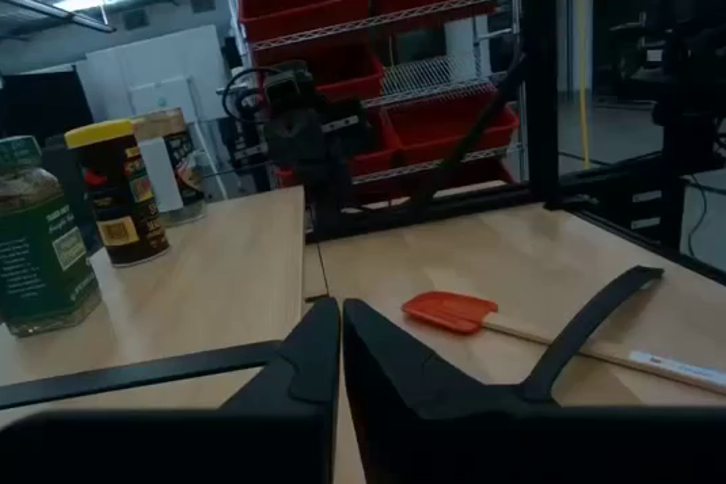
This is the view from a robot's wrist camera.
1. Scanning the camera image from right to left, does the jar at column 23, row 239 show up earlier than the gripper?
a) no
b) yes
a
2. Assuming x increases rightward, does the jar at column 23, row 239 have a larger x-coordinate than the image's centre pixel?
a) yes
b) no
b
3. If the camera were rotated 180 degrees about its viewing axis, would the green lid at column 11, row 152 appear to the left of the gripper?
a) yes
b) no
b
